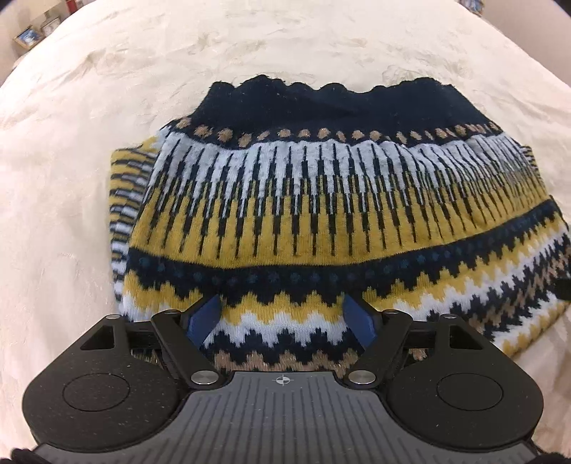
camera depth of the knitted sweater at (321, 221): 161 mm
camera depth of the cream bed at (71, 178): 171 mm
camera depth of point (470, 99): 230 mm
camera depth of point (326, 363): 135 mm
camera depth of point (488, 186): 167 mm
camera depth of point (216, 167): 171 mm
